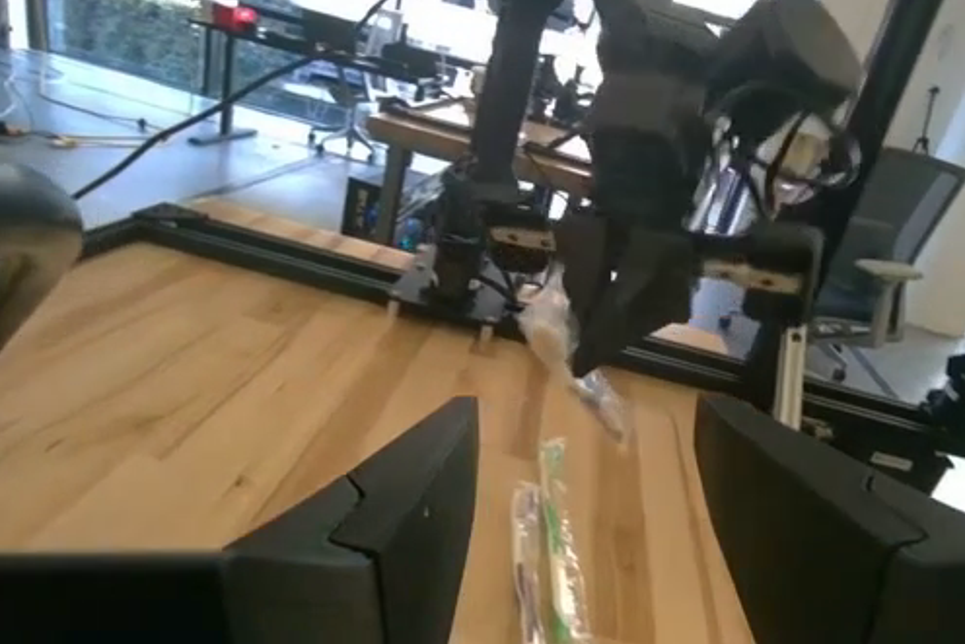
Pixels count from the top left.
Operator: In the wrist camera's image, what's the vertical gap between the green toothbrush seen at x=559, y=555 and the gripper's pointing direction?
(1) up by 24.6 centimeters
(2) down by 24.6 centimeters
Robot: (2)
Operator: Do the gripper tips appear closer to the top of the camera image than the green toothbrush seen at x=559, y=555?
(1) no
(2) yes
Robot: (2)
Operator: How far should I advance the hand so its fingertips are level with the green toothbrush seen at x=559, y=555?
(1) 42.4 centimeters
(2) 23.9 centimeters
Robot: (2)
